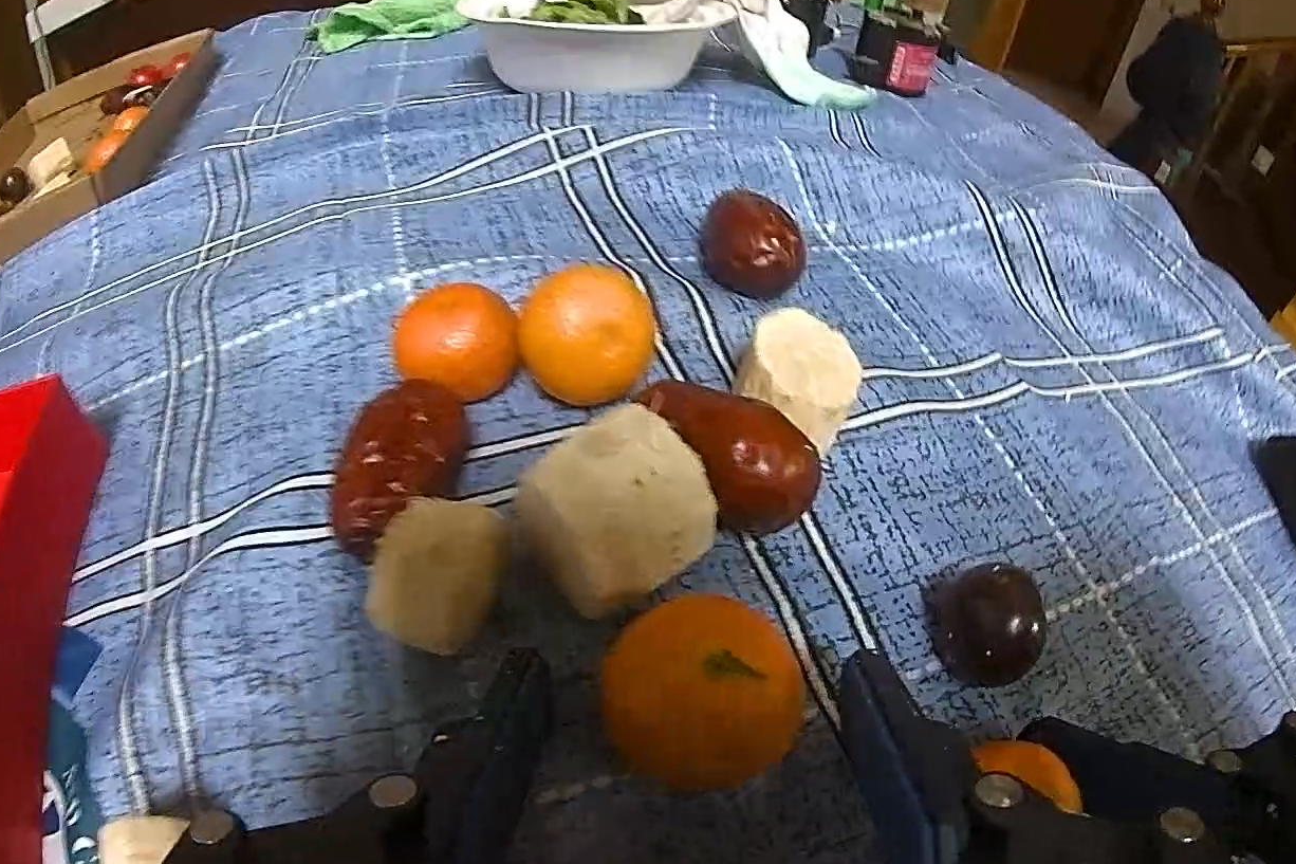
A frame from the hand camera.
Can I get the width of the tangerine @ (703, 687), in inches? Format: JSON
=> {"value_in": 1.4}
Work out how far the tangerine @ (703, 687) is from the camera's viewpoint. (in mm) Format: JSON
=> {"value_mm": 103}
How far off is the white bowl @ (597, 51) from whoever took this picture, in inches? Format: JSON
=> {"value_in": 10.0}
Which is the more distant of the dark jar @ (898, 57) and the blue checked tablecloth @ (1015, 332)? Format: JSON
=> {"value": "dark jar"}
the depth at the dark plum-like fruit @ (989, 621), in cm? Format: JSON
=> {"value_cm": 12.8}
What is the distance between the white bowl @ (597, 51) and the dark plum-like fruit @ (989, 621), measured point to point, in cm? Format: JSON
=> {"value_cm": 29.0}
